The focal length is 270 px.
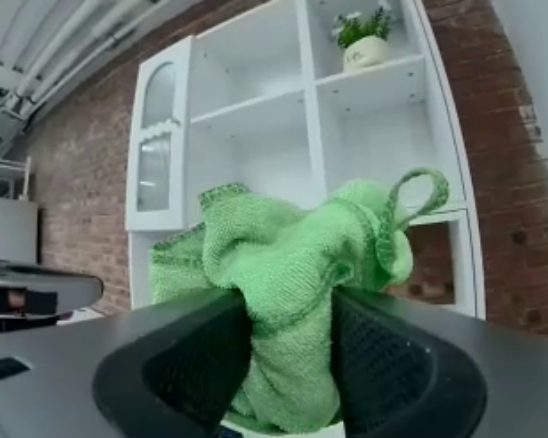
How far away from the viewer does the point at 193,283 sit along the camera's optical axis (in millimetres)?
117

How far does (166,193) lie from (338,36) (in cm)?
66.4

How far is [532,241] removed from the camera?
0.584 meters

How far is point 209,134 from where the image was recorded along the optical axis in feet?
2.783

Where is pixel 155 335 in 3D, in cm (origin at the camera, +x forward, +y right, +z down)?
(7.1, -3.2, 3.3)

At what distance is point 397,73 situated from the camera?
0.512m

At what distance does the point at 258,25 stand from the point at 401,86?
496mm

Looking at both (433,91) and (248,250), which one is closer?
(248,250)

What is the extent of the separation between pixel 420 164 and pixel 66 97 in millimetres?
3019

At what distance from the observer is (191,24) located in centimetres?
123.7

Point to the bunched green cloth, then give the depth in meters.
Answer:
[290, 269], 0.100 meters

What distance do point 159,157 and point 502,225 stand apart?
1.060 metres

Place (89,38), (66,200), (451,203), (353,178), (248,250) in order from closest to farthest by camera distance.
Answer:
(248,250) < (451,203) < (353,178) < (89,38) < (66,200)

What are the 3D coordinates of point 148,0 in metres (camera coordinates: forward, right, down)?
(1.211, -0.798, -1.262)

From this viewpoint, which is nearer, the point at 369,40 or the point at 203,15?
the point at 369,40

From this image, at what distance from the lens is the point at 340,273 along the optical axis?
4.21 inches

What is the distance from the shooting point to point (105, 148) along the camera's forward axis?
5.210 ft

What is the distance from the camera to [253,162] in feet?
3.092
